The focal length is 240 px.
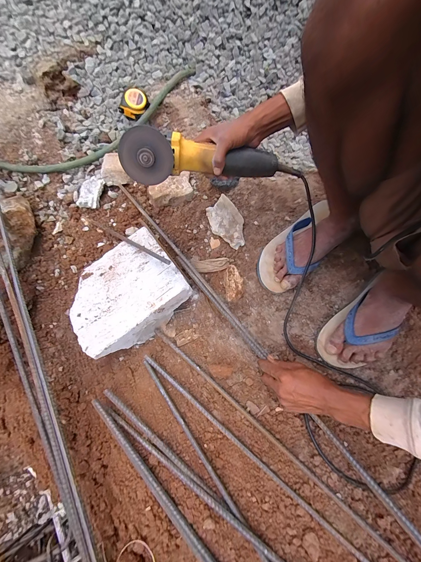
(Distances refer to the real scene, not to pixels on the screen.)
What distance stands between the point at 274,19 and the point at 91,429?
143.4 centimetres

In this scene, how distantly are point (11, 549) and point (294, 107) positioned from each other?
127.9 cm

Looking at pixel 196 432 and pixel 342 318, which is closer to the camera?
pixel 196 432

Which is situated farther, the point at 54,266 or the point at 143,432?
the point at 54,266

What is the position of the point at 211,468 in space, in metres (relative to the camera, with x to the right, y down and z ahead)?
(0.001, 0.320, 0.404)

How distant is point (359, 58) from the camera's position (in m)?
0.17

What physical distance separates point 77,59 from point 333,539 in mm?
1310

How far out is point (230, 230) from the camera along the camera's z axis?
1.928 ft

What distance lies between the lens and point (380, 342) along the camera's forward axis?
470mm

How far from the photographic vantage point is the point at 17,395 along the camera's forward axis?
61.8 cm

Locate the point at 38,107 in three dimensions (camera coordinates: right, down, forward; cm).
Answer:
(-49.1, -49.6, 67.7)

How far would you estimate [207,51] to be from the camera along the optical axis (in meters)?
0.84

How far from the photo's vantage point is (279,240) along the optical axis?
0.58m

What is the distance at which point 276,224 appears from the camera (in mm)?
623

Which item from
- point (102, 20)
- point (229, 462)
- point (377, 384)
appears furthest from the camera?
point (102, 20)

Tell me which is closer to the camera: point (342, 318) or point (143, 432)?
point (143, 432)

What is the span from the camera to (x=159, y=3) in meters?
0.78

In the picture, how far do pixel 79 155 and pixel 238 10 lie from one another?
0.80 m

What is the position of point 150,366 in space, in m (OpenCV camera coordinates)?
(-0.122, 0.173, 0.480)

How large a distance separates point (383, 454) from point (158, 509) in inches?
17.33

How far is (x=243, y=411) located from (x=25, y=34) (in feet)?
3.89

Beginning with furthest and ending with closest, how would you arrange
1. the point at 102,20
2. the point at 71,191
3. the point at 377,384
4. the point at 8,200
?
the point at 102,20 → the point at 71,191 → the point at 8,200 → the point at 377,384

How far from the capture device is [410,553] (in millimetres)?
417
